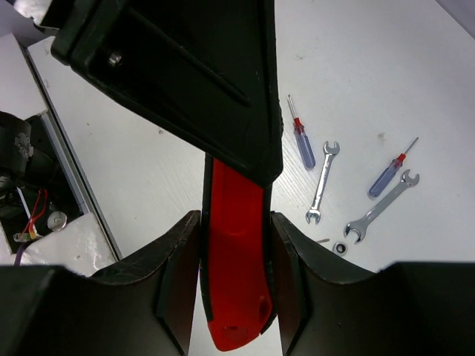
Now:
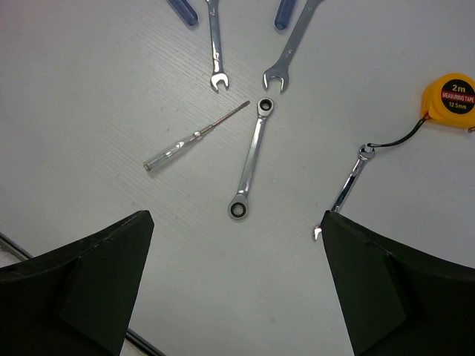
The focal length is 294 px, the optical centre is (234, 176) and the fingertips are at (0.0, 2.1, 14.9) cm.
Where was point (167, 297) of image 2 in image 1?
out of view
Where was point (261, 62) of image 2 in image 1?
[349, 214]
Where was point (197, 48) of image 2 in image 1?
[306, 185]
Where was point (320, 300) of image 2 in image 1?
out of view
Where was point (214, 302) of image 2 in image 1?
out of view
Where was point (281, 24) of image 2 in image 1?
[373, 193]
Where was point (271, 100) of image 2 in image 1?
[346, 246]
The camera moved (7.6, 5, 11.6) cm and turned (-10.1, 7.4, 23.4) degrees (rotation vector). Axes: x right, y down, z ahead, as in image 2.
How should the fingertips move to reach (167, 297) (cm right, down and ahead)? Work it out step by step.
Match in image 1: out of view, so can't triangulate
Depth by eye ≈ 30.4 cm
Right of the camera ≈ -7.1 cm
Down from the camera ≈ 12.6 cm
From the fingertips = (right, down, depth) - fingertips = (-7.1, 12.6, 30.4) - (0.0, 2.1, 14.9) = (-7.1, 10.5, 15.5) cm
Between the fingers? no
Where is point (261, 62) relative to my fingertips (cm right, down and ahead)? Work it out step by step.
Match in image 1: (349, 214)
Lens distortion: small
Corrected for the turn = (349, 214) rotated by (10.1, -7.4, -23.4) degrees = (304, 123)
Parallax in y = 123 - 62 = 61 px
Pixels from centre = 123 - 176 = -53 px
Depth = (focal length × move down - pixels from centre × move ahead) / parallax = (294 × 5 - (-53) × 11.6) / 61 = (1470 - (-614.8)) / 61 = 2084.8 / 61 = 34.2 cm
Right of the camera ≈ 3.1 cm
Down from the camera ≈ -13.4 cm
From the fingertips = (right, down, depth) - fingertips = (3.1, -13.4, 34.2) - (0.0, 2.1, 14.9) = (3.1, -15.5, 19.3) cm
Between the fingers? no
